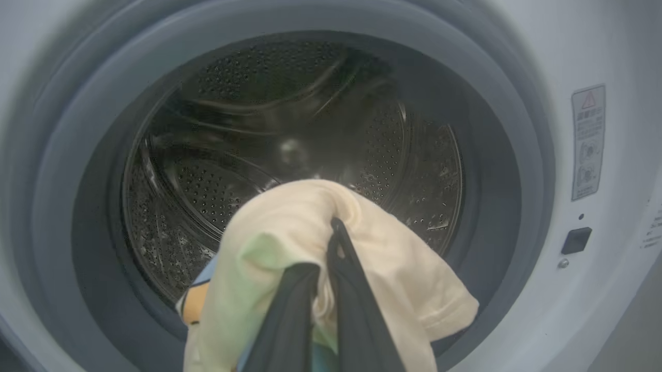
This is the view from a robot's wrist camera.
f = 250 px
I'm wondering how far point (553, 352) is from point (594, 329). (in cm) Use a full sentence.
=> In the real scene, point (594, 329) and point (553, 352) are separated by 3.8 cm, point to point.
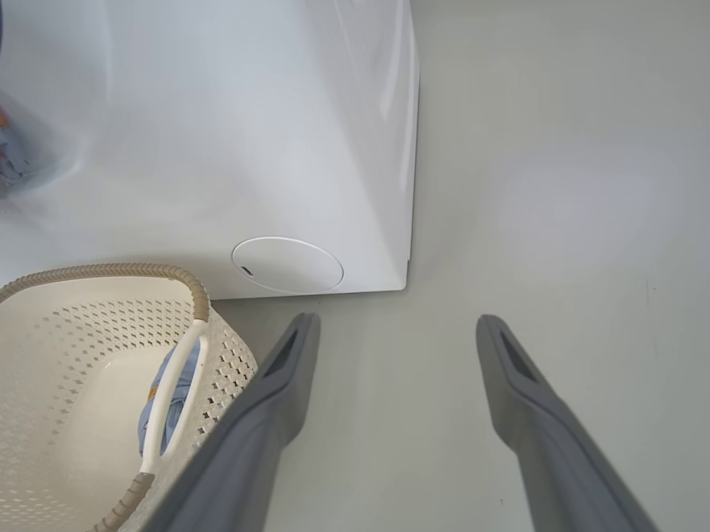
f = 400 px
I'm wondering how far point (654, 290) is from point (603, 210). (in cm) Use a full sentence.
=> In the real scene, point (603, 210) and point (654, 290) are separated by 10.4 cm, point to point.
